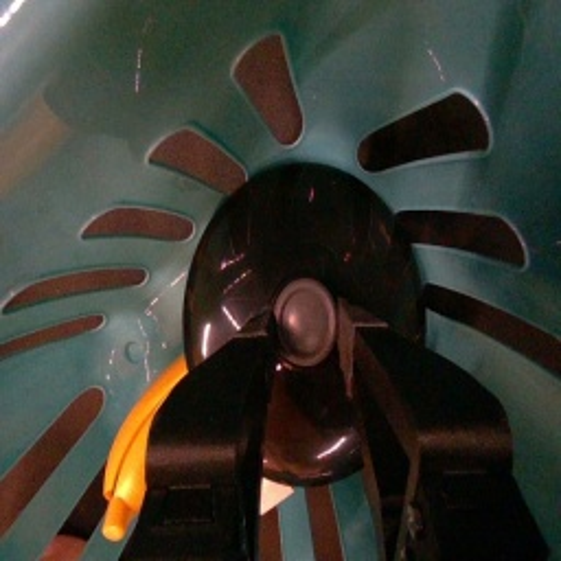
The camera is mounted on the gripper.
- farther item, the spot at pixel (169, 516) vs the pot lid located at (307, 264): The pot lid located at (307, 264)
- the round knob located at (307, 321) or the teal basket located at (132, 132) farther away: The round knob
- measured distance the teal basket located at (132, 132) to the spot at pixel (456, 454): 100 mm
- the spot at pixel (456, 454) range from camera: 70 mm
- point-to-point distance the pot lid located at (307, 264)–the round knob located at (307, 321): 23 mm
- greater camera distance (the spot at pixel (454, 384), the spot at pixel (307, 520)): The spot at pixel (307, 520)
